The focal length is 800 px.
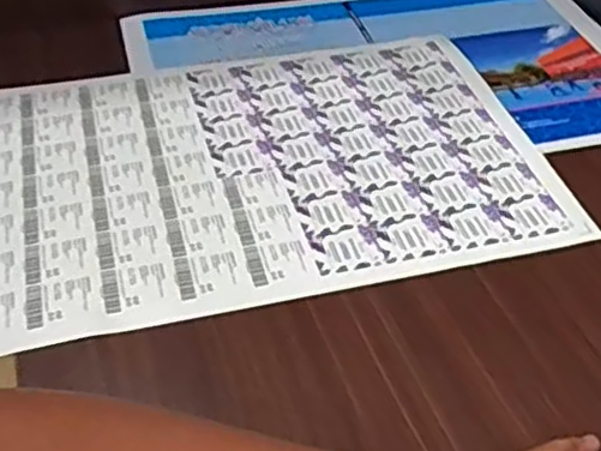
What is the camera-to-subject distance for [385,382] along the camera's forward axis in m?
0.491

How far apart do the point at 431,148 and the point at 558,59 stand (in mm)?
206

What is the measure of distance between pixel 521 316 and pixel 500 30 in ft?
1.355

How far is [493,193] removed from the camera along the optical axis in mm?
636

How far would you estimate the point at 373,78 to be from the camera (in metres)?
0.773

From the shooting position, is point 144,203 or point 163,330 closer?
point 163,330

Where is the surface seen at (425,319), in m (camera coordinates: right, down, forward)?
(0.083, 0.063, 0.528)

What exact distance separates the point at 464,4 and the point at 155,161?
0.421 meters

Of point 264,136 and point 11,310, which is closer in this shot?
point 11,310

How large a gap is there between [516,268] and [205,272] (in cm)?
22.2

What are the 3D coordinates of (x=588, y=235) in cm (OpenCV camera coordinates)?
(21.8, 0.8, 59.6)

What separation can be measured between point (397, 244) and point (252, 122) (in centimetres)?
20.0

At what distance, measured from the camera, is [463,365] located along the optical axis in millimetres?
505

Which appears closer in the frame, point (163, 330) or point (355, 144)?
point (163, 330)

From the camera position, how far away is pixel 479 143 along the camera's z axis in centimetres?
68.9

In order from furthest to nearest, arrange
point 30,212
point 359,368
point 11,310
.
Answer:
point 30,212
point 11,310
point 359,368

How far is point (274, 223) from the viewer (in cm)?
61.0

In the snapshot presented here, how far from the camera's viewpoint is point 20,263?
22.85 inches

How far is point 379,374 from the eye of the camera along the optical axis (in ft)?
1.623

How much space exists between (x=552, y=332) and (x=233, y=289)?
0.219m

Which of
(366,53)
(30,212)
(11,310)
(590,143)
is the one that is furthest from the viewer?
(366,53)

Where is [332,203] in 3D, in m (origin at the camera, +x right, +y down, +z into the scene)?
(0.026, -0.017, 0.628)

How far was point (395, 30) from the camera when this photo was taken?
0.857 metres
